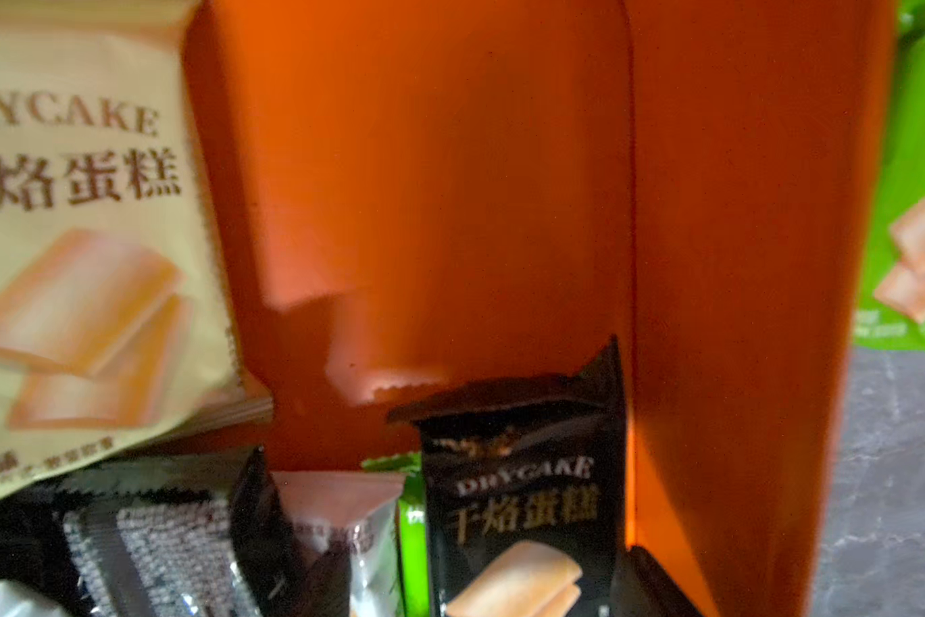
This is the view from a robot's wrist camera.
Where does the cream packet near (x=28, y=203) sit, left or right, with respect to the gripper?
left

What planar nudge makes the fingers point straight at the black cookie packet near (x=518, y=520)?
right 0.8 centimetres / up 1.1 centimetres

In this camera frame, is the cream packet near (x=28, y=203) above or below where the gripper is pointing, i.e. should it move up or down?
up

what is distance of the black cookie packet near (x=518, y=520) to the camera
9.4 centimetres

